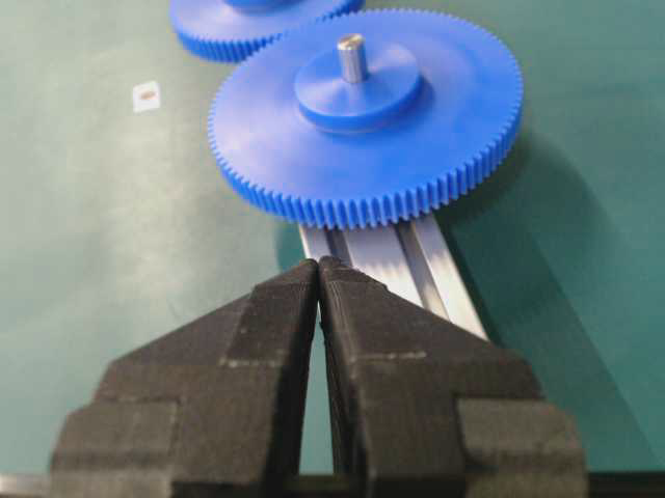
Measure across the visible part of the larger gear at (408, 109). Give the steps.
Actual span ≈ 14.5 cm
Edges: (213, 151), (522, 86)
Span in pixels = √((522 − 213)² + (151 − 86)²) = 316 px
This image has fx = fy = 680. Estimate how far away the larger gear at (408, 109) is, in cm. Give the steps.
Depth = focal length × actual span ÷ span in pixels = 680 × 14.5 ÷ 316 = 31.2 cm
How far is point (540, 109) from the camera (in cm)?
37.3
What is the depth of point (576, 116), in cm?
36.3
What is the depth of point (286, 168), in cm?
29.9
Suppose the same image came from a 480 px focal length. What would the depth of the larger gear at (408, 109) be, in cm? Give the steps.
Depth = focal length × actual span ÷ span in pixels = 480 × 14.5 ÷ 316 = 22.0 cm
